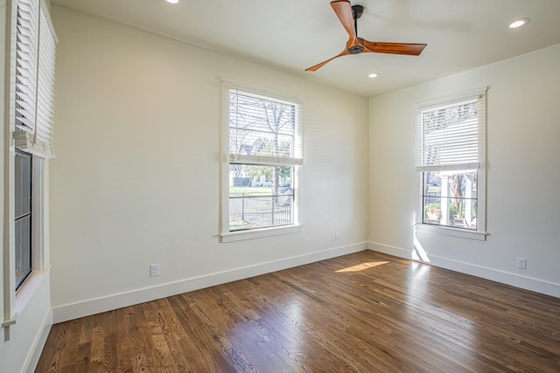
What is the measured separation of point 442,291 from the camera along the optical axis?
3242 millimetres

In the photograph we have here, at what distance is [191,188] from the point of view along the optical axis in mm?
3174

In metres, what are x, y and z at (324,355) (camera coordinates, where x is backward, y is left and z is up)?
(-2.04, -0.33, -1.26)

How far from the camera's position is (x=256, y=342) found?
2.20 meters

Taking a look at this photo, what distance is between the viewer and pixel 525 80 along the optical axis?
3334 mm

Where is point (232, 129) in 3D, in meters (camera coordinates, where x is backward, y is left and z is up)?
(-3.50, 0.61, 0.72)

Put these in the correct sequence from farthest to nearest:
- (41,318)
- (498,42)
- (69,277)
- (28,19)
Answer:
(498,42), (69,277), (41,318), (28,19)

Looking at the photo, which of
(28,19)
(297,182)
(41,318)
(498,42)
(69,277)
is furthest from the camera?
(297,182)

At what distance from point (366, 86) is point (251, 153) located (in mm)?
2319

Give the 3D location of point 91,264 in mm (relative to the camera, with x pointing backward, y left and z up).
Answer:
(-2627, 1803, -745)

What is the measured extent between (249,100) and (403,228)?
325 centimetres

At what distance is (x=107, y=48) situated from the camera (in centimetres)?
268

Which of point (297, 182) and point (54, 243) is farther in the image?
point (297, 182)

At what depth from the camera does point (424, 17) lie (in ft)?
8.48

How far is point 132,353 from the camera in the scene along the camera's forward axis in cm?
206

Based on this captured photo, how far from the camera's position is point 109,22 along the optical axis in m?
2.69

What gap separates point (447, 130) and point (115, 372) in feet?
15.5

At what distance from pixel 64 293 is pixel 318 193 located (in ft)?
11.0

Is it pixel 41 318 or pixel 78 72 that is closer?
pixel 41 318

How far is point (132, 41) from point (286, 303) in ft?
10.3

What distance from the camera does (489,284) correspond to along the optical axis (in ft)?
11.4

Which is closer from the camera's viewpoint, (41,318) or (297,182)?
(41,318)

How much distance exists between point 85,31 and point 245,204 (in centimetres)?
244
